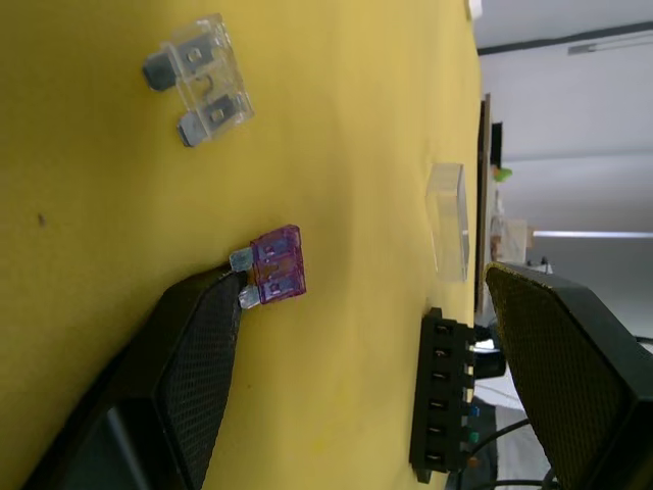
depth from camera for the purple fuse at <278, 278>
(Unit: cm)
Approximately 9.3 centimeters
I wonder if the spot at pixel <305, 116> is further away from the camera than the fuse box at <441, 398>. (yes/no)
No
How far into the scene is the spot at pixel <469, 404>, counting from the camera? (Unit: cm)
Approximately 24.3 centimeters
